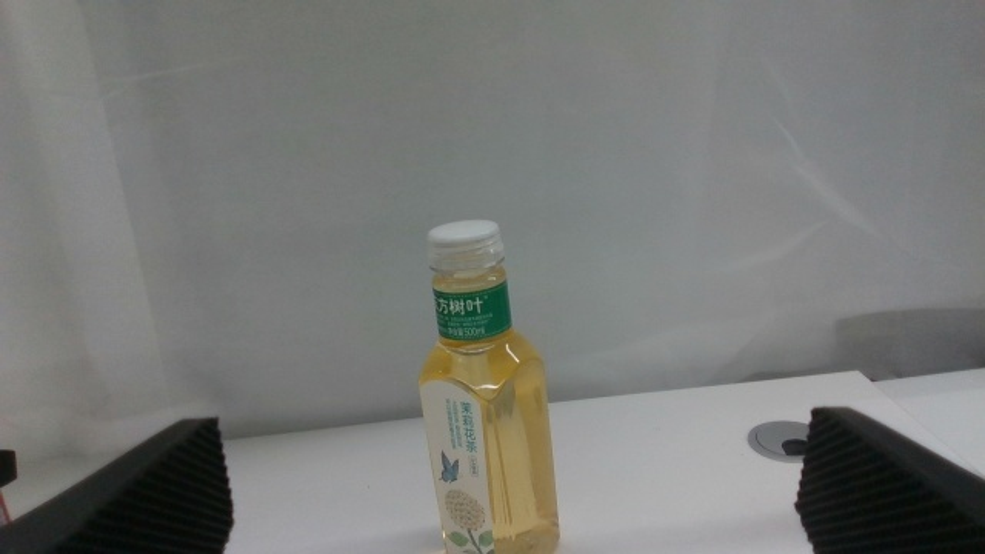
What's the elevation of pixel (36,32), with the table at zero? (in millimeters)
Approximately 354 millimeters
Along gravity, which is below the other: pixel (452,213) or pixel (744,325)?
Pixel (744,325)
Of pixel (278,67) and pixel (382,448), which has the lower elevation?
Pixel (382,448)
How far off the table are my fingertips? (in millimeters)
Approximately 212 millimeters
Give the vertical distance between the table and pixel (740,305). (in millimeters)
Approximately 56 millimeters
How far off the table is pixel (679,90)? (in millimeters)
Approximately 249 millimeters
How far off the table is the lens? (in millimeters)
Approximately 275 millimeters
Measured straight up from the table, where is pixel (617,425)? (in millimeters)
Approximately 0 millimeters
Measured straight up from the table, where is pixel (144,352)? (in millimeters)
Approximately 92 millimeters
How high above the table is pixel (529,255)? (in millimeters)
Approximately 131 millimeters
